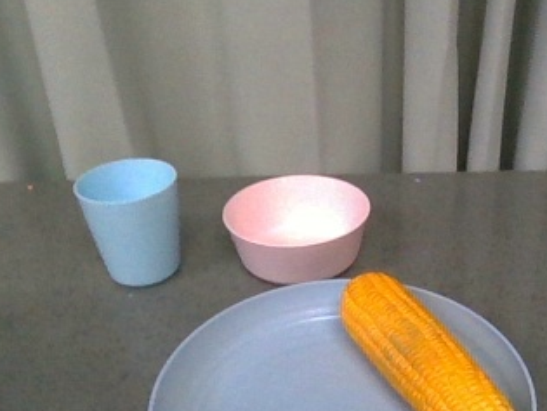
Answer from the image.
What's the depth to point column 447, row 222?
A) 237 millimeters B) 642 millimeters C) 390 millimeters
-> B
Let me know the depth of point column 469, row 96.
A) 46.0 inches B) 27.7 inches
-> B
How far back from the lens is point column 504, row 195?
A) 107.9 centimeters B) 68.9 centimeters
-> B
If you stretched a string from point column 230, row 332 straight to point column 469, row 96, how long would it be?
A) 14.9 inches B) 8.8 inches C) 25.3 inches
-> A
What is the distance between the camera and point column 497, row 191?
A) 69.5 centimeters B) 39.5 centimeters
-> A
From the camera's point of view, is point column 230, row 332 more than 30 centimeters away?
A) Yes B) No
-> A
